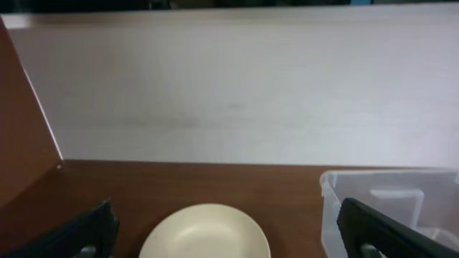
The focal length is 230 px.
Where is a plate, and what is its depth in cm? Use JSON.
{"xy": [209, 230], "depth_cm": 44.3}
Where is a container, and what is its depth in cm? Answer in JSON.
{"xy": [413, 196], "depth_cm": 40.4}
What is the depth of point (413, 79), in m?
0.518
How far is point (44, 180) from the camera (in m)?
0.609
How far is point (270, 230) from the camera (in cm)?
45.4
